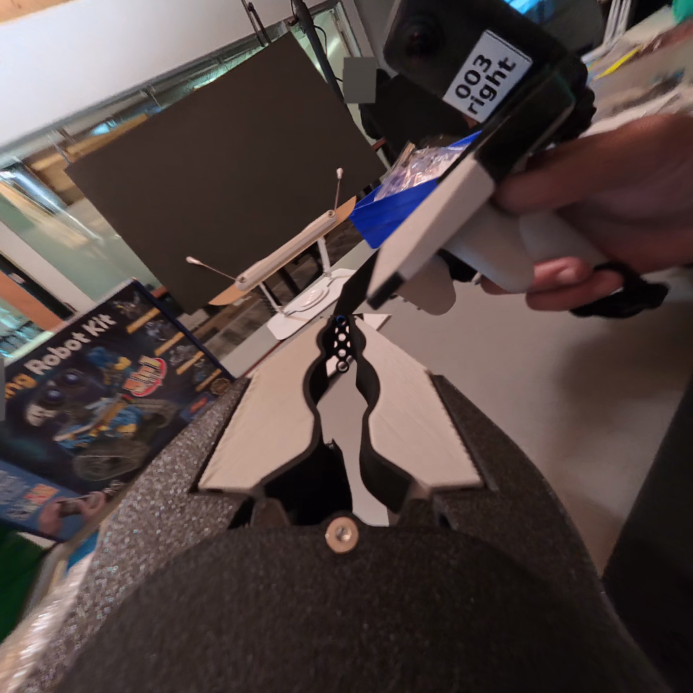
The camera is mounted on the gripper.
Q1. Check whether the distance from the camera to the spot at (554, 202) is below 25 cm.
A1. Yep

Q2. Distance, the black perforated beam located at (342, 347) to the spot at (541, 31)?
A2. 19.2 cm

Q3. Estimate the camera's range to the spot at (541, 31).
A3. 14.9 cm

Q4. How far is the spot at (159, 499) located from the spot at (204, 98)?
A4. 64.5 cm

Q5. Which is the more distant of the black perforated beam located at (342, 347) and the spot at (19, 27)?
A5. The spot at (19, 27)

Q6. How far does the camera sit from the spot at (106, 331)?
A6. 39.1 cm

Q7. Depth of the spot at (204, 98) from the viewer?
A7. 48.4 cm

